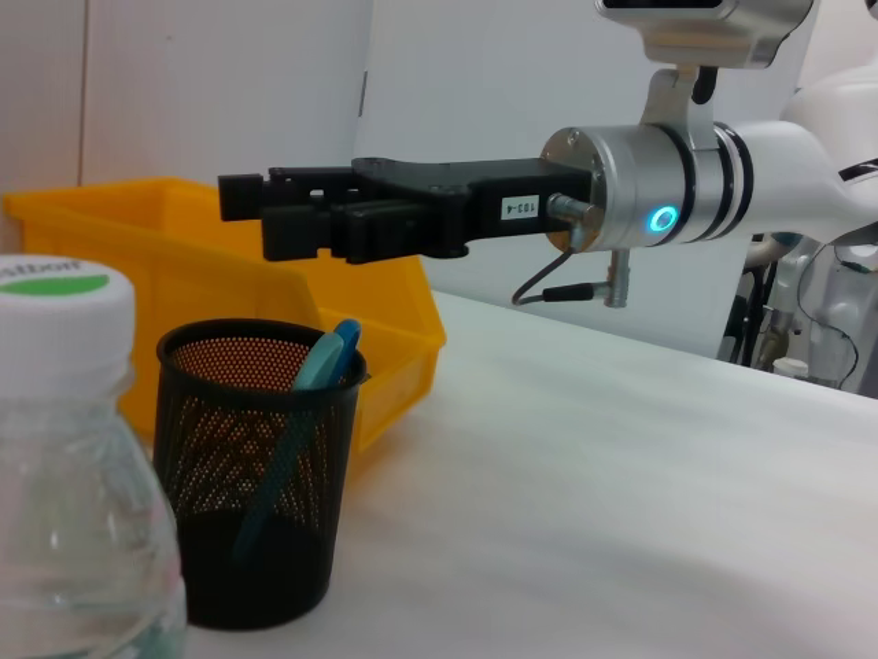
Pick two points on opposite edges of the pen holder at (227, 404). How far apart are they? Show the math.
Real size ≈ 12.9 cm
Edges: (251, 629), (263, 322)
Apparent size = √((263 − 251)² + (629 − 322)²) = 307 px
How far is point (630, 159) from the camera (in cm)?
34.1
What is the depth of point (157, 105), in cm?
55.2
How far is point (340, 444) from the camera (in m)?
0.335
